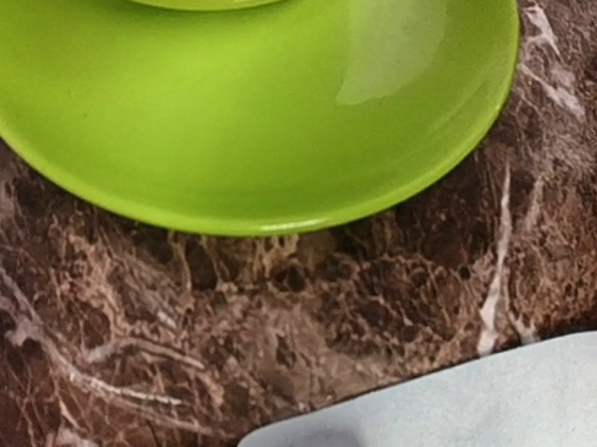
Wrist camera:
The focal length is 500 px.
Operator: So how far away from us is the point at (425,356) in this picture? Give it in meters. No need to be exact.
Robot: approximately 0.11 m
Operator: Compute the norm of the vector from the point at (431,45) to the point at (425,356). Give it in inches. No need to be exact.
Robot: approximately 3 in
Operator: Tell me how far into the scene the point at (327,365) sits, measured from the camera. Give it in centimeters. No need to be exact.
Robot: approximately 11 cm
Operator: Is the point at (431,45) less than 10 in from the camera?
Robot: yes
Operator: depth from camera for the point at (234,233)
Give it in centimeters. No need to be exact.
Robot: approximately 9 cm
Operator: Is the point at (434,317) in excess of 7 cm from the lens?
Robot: yes
